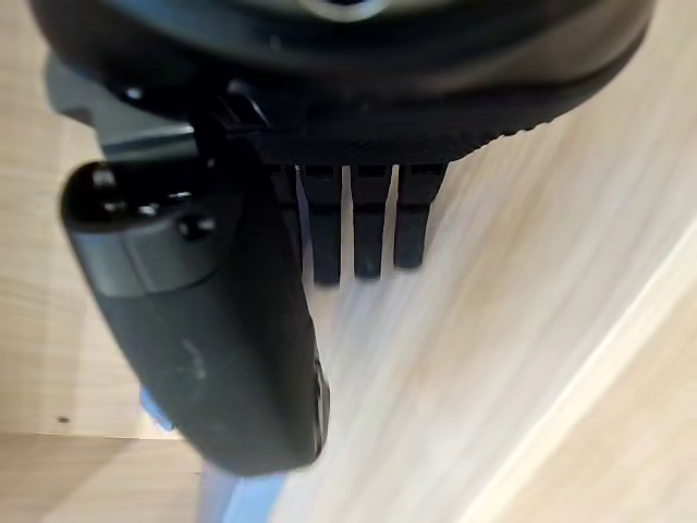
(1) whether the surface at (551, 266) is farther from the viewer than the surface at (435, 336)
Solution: no
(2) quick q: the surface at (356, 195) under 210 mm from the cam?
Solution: yes
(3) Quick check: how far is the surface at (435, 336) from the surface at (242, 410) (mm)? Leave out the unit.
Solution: 98
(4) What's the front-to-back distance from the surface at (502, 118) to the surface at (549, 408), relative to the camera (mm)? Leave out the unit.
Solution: 54
